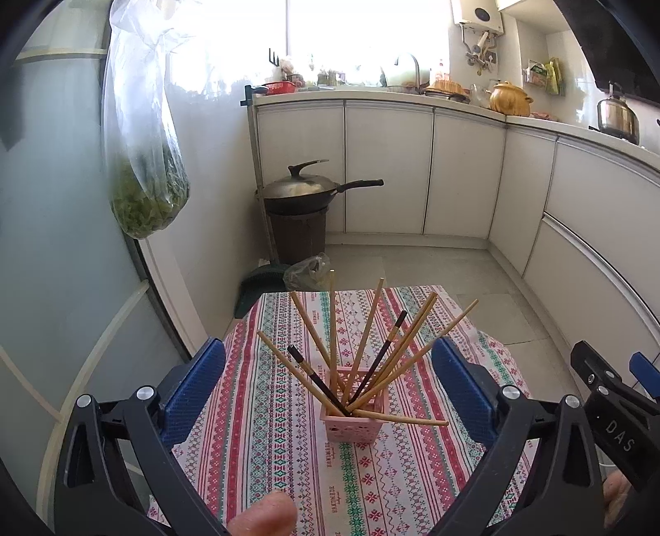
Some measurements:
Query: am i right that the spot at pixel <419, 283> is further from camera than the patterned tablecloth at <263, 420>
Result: yes
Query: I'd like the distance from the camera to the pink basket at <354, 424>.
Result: 0.255 m
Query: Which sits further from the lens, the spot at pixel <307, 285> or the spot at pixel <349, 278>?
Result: the spot at pixel <349, 278>
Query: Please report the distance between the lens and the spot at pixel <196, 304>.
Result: 0.654 m
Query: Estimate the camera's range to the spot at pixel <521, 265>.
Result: 0.920 m
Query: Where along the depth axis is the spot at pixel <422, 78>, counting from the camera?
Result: 1.150 m
